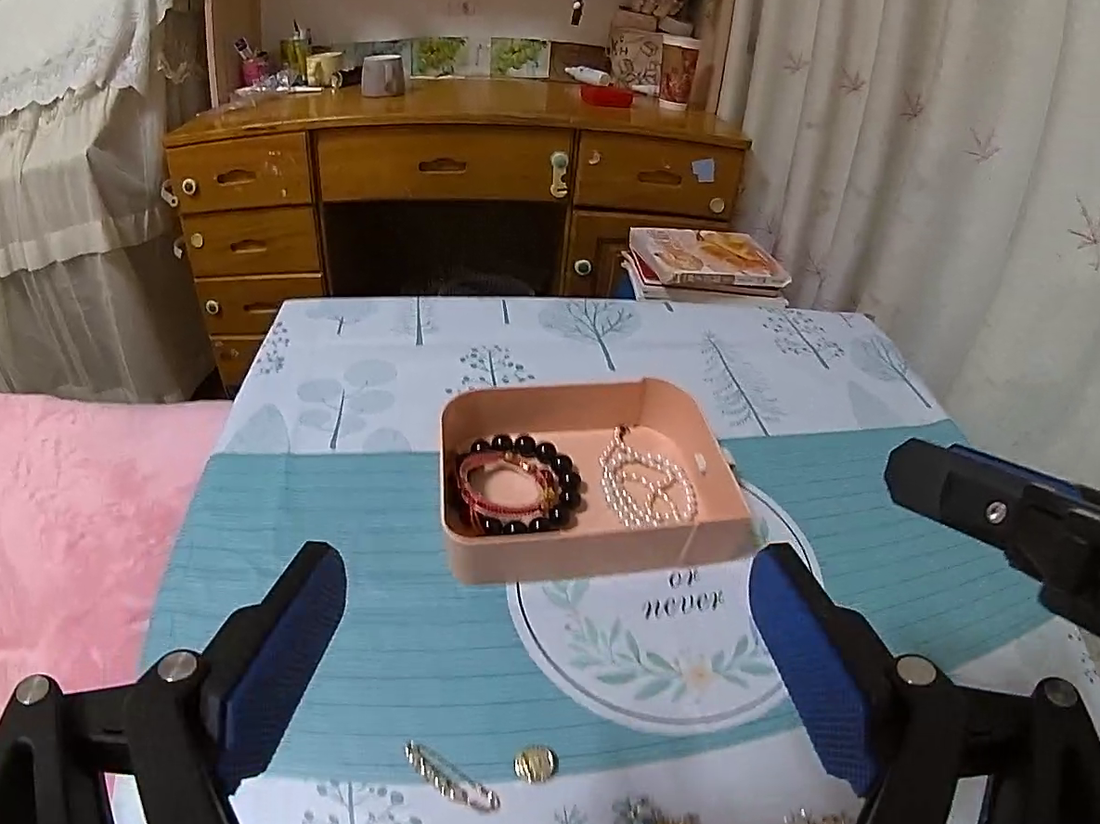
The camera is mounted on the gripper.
the pink tray how wide
Use m. Reply in plain English.
=> Looks like 0.184 m.
What's the distance from my viewpoint to the flower brooch in m? Reply in plain English.
=> Approximately 0.220 m.
Say the depth of the bar clip. Use m. Reply in plain English.
=> I'd say 0.234 m.
Which is closer to where the photo was taken from, the gold coin charm or the tree-print cloth? Reply in plain English.
=> The gold coin charm.
The pink tray and the wooden desk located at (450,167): which of them is farther from the lens? Reply in plain English.
=> The wooden desk is the more distant one.
